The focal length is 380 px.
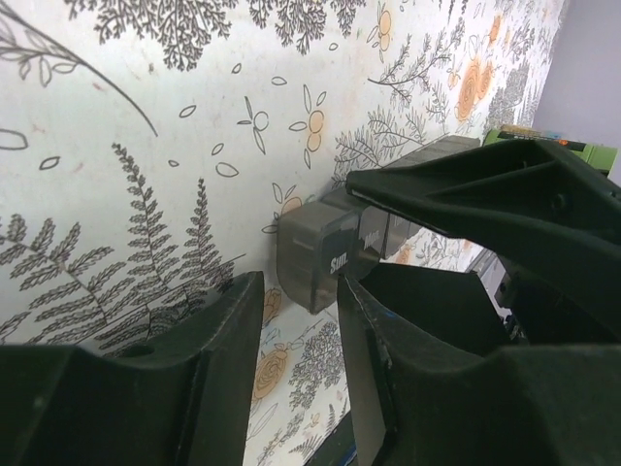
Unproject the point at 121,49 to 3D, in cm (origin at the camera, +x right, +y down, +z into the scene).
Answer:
(-4.1, -4.2, 8.6)

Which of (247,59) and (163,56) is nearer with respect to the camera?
(163,56)

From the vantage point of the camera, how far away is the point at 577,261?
0.108m

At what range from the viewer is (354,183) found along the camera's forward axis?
16.4 centimetres

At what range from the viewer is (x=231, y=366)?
0.092 m

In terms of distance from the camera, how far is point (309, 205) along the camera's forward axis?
16.0 centimetres

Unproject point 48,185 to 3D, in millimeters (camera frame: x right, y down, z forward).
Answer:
(-56, -11, 82)

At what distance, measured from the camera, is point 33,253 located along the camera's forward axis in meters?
0.084

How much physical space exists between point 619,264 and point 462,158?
79mm

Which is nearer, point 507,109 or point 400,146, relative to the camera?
point 400,146

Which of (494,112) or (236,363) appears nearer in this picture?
(236,363)

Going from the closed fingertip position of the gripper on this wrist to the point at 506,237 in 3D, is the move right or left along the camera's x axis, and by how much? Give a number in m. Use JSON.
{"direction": "right", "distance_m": 0.068}

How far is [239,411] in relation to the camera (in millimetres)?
104

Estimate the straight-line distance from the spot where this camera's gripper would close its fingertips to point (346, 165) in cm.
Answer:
6.4

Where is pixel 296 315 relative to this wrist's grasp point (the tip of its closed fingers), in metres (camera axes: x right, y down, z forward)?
(-0.002, 0.021, 0.038)

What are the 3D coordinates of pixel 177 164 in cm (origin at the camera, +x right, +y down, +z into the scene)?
(-3.5, -2.0, 10.7)

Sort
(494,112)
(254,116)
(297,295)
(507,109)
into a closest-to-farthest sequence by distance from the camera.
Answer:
(254,116) < (297,295) < (494,112) < (507,109)

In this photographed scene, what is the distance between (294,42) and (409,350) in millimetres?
105

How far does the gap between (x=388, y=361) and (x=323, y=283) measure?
84 mm

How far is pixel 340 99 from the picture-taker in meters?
0.159

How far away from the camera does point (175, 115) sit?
0.333 feet

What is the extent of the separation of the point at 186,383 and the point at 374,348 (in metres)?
0.039

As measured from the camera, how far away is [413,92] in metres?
0.214

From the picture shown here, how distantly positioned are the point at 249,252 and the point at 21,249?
7.5 cm

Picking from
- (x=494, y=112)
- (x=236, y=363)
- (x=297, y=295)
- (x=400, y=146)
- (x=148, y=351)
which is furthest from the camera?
(x=494, y=112)

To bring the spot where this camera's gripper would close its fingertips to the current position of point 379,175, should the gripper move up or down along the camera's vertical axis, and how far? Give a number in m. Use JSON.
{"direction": "up", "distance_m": 0.045}

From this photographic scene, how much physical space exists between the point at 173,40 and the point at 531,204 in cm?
13.7
